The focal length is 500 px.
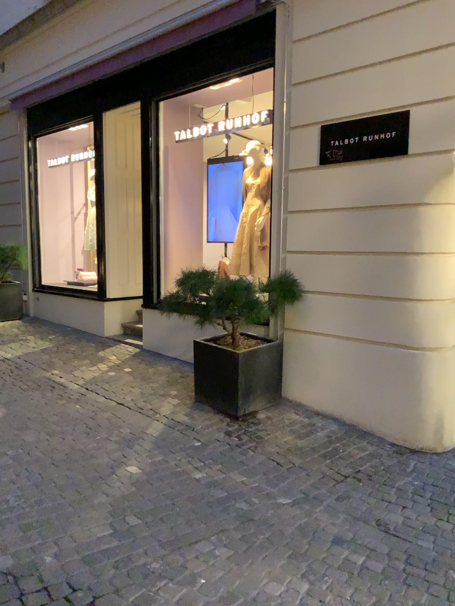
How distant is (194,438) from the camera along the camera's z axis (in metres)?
3.92

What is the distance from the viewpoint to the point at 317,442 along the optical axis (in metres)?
3.93

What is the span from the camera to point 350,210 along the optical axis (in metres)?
4.29

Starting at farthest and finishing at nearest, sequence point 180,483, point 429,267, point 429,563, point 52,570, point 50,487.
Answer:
1. point 429,267
2. point 180,483
3. point 50,487
4. point 429,563
5. point 52,570

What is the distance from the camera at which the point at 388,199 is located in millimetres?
4047

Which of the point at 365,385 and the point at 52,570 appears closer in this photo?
the point at 52,570

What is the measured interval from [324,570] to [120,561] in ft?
3.14

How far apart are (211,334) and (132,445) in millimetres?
1338

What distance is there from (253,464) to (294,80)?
3.38m

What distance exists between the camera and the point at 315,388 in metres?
4.64

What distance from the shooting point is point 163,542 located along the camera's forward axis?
2492mm

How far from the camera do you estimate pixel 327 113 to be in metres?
4.38

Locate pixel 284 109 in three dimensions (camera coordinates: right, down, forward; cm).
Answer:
(54, -175, 468)

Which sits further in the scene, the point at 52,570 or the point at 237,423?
the point at 237,423

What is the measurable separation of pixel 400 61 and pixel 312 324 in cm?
227

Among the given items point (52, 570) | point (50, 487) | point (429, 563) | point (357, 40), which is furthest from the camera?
point (357, 40)

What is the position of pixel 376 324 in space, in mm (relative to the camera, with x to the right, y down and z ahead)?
(1257, 234, 4195)

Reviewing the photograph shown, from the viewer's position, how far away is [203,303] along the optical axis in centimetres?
419

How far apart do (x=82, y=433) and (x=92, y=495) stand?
38.4 inches

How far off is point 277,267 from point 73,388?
2299 millimetres

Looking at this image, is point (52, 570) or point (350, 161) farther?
point (350, 161)

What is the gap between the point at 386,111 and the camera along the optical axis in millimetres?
4012

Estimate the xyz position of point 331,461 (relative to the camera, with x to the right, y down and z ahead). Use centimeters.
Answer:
(76, 120, 364)
